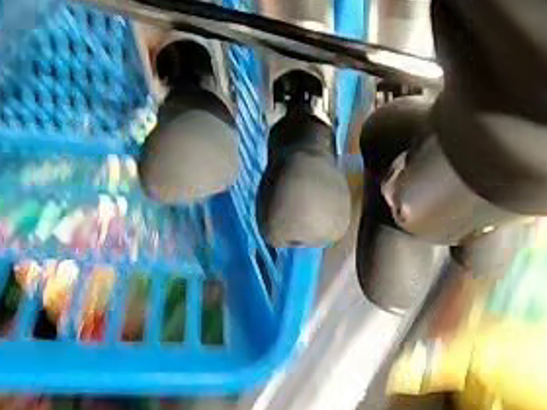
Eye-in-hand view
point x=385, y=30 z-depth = 0.115 metres
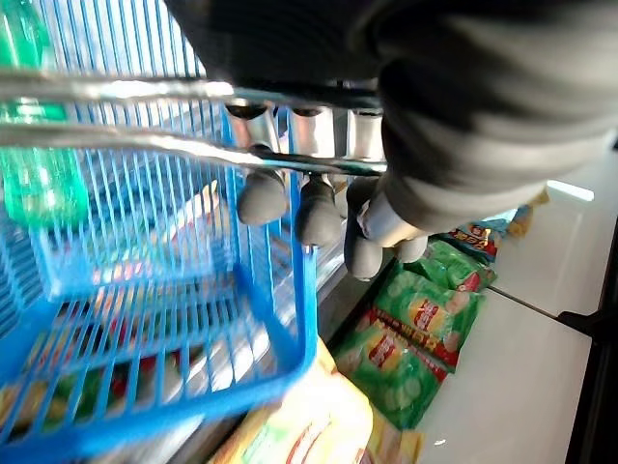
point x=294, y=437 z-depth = 0.343 metres
